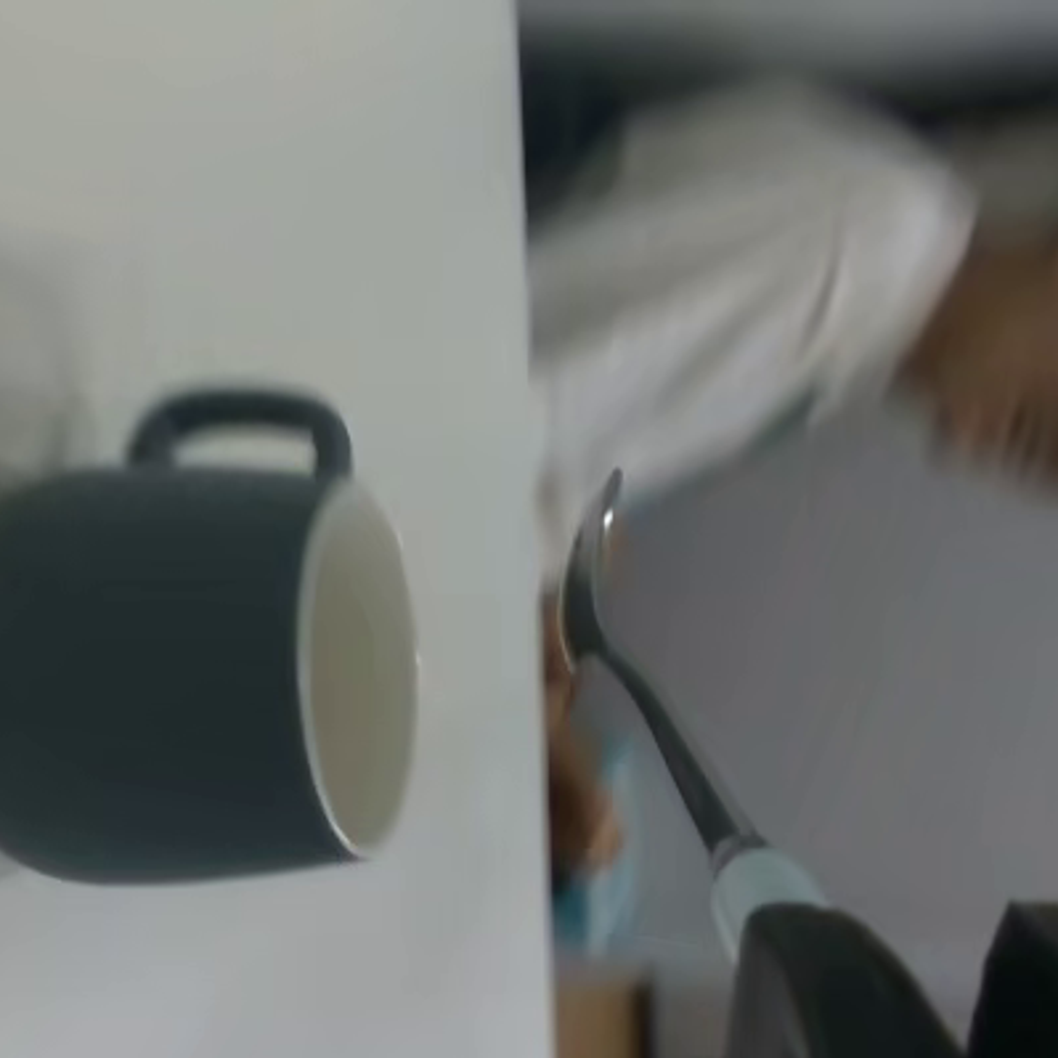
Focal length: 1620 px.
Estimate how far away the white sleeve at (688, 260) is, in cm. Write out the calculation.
True size ≈ 21.0 cm
Opposite edges: (620, 145), (779, 415)
Size in the image = √((779 − 620)² + (415 − 145)²) = 313 px
Depth = focal length × true size ÷ size in the image = 1620 × 21.0 ÷ 313 = 108.7 cm
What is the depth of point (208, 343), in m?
0.492
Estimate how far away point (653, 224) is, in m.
1.021
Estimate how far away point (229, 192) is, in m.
0.510
